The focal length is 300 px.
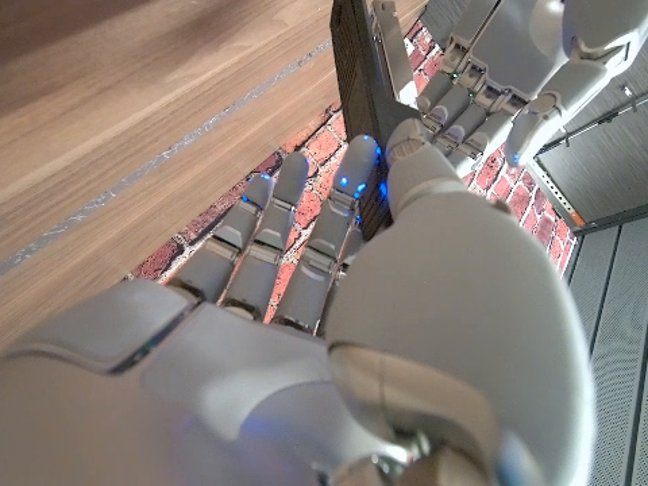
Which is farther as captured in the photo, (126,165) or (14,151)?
(126,165)

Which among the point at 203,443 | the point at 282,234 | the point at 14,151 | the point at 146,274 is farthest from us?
the point at 146,274

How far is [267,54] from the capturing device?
34.9 centimetres

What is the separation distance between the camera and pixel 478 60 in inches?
9.32

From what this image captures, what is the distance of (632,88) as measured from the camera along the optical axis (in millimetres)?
1466

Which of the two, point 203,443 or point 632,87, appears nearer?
point 203,443

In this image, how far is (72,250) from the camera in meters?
0.31

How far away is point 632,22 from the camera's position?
15.7cm

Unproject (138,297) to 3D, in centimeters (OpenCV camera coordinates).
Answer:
(-4.3, 1.2, 6.7)

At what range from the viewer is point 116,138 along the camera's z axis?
0.25 meters

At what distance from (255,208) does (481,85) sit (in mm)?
212

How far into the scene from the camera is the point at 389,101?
0.455 ft

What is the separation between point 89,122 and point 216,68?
12.5 centimetres

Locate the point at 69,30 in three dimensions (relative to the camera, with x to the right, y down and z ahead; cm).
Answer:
(-13.7, -10.5, 16.1)

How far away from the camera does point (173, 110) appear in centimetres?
28.4

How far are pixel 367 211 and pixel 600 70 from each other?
14.3 centimetres

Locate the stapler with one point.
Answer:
(358,61)

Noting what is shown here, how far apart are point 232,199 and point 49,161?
413 millimetres
